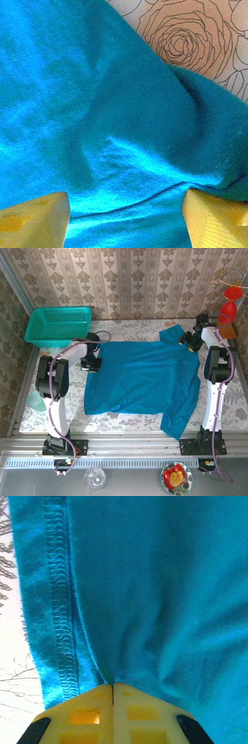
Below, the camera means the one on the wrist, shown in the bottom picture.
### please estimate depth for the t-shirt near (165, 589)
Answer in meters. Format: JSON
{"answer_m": 0.091}

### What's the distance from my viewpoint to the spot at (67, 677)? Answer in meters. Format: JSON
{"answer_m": 0.101}

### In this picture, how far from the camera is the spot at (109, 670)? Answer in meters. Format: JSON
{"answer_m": 0.102}

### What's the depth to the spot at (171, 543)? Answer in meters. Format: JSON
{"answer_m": 0.084}

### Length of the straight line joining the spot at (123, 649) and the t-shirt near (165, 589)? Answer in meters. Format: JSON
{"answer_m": 0.034}

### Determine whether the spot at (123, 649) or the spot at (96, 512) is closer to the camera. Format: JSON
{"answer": "spot at (96, 512)"}

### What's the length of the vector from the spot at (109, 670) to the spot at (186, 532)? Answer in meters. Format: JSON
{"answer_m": 0.071}

